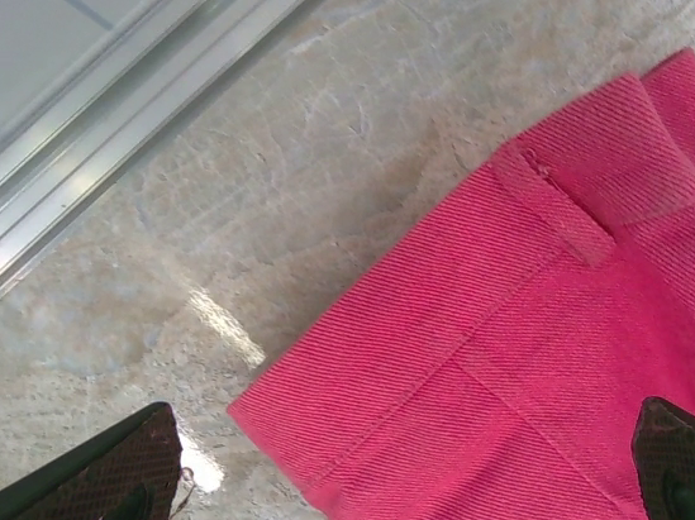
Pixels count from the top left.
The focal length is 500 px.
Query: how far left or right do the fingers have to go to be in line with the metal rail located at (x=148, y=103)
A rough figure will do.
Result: Just about 10 cm to the left.
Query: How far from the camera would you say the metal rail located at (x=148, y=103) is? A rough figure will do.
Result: Approximately 19 cm.
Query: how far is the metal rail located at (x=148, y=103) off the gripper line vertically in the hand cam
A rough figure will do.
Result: Go 4 cm up.
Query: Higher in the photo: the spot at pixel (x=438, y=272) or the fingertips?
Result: In the photo, the spot at pixel (x=438, y=272) appears higher than the fingertips.
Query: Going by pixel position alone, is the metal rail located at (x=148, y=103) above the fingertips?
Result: Yes.
